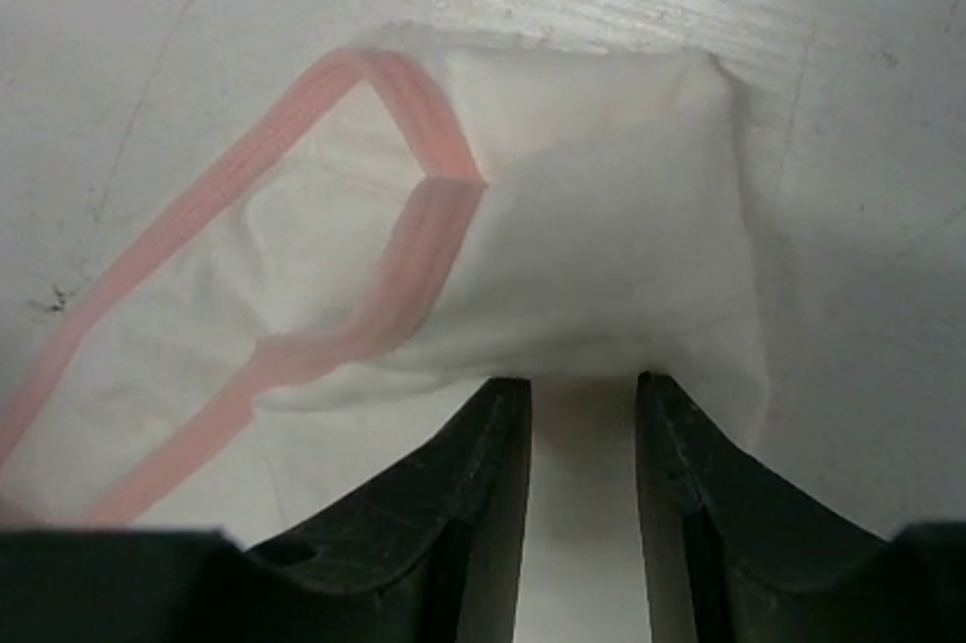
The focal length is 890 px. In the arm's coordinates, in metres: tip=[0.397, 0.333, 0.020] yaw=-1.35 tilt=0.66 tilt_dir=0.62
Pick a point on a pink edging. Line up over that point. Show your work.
Pink edging: pixel (430, 232)
Spot straight below the gripper: (579, 359)
Gap right in the image: about -0.027 m
Gap up in the image: about 0.020 m
Image right, in the arm's axes = (cos(yaw), sin(yaw)) = (cos(-1.35), sin(-1.35)) = (0.219, -0.976)
Image up, in the arm's axes = (-sin(yaw), cos(yaw)) = (0.976, 0.219)
Move = gap right * image right + gap up * image up = -0.027 * (0.219, -0.976) + 0.020 * (0.976, 0.219) = (0.014, 0.031) m
New position = tip + move = (0.397, 0.333) + (0.014, 0.031) = (0.411, 0.364) m
Length of the move = sqrt(0.014^2 + 0.031^2) = 0.034 m
Already lined up (within 0.02 m)? 0.034 >= 0.02, so no
